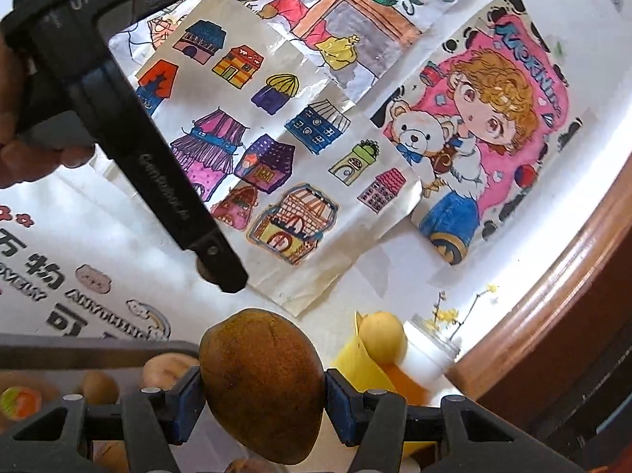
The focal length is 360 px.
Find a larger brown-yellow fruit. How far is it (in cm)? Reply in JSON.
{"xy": [261, 369], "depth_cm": 12.3}
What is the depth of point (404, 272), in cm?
48.7
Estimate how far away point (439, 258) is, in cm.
47.7
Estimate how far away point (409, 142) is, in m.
0.395
